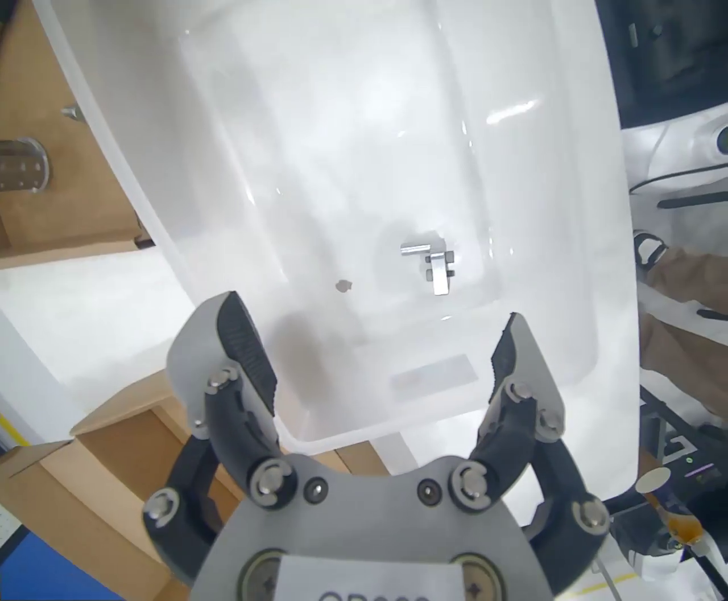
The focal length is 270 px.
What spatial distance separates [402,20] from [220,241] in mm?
190

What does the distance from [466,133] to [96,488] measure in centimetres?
47.3

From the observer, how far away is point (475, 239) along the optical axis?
219 mm

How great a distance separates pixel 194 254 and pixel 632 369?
398 mm

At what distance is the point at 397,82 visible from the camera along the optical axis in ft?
0.602

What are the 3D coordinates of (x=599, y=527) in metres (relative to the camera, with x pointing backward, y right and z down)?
(-0.057, 0.056, 0.052)

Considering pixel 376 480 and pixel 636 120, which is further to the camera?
pixel 636 120

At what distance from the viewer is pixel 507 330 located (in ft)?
0.363

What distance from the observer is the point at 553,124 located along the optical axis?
18.9 centimetres

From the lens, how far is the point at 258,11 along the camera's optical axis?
169 millimetres

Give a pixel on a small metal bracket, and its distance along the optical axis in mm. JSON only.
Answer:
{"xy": [434, 263], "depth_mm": 214}

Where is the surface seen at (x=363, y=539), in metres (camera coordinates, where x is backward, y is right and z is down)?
(-0.052, 0.001, 0.047)

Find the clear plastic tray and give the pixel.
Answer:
(545, 143)

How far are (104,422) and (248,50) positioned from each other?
12.26 inches

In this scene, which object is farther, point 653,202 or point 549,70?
point 653,202

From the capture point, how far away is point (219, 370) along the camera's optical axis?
0.086 meters

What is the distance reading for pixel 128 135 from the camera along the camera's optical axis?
0.428ft

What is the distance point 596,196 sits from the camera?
0.205 m

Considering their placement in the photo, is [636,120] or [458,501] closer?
[458,501]
